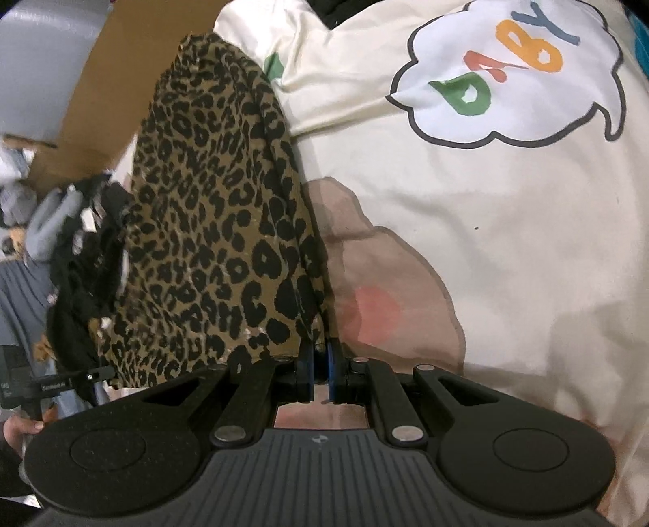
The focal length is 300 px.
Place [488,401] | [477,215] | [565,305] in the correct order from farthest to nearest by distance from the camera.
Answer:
[477,215]
[565,305]
[488,401]

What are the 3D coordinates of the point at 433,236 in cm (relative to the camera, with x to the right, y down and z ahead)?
(5.7, -2.0, 14.7)

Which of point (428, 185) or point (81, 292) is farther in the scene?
point (81, 292)

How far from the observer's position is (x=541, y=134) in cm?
11.1

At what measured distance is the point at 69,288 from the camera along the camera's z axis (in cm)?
54.9

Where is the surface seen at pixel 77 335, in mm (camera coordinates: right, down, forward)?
(-599, 146, 536)

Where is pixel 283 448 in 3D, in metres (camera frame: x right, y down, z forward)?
(-0.008, 0.035, 0.053)

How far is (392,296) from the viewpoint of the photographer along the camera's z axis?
0.160m

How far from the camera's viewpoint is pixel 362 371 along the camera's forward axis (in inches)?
3.88

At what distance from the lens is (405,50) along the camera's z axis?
0.155 meters

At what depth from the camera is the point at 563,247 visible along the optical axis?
10.5cm

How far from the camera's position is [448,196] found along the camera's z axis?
14.4 centimetres

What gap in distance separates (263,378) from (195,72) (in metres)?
0.365

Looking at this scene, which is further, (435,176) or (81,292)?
(81,292)

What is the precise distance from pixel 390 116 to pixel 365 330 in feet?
0.439

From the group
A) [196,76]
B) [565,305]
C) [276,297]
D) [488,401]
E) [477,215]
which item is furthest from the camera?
[196,76]

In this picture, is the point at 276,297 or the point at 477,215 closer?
the point at 477,215

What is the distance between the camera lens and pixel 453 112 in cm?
14.2

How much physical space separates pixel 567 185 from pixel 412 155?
3.52 inches

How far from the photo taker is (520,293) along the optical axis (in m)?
0.117

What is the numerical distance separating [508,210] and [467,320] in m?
0.057

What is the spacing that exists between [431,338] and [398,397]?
0.079m

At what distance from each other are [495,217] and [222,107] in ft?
0.855
